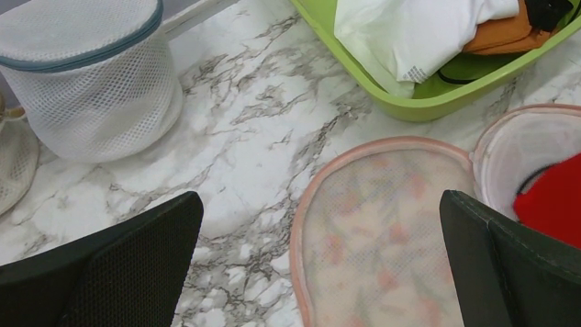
Toward the green tub at (x=424, y=106), the peach laundry bag at (x=378, y=292) must move in the image in this vertical direction: up.
Looking at the green tub at (x=424, y=106), you'd find the gripper off to the left in this shot.
To align with the gripper, the peach laundry bag at (x=378, y=292) must be shifted in the image frame to the left.
